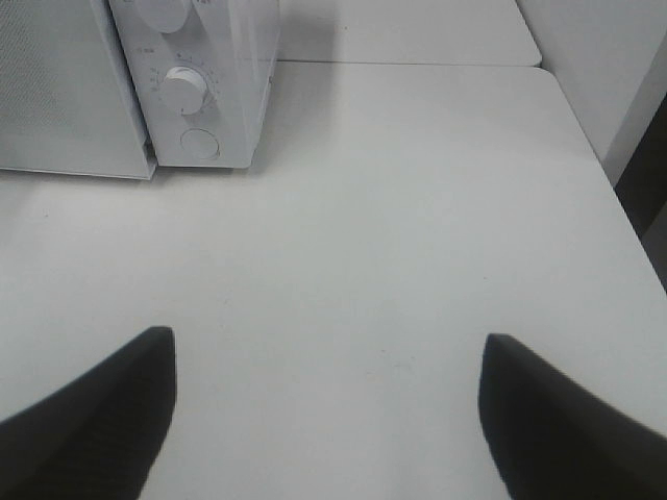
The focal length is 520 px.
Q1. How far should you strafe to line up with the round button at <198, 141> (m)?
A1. left 0.118

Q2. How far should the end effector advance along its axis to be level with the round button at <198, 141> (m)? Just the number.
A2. 0.384

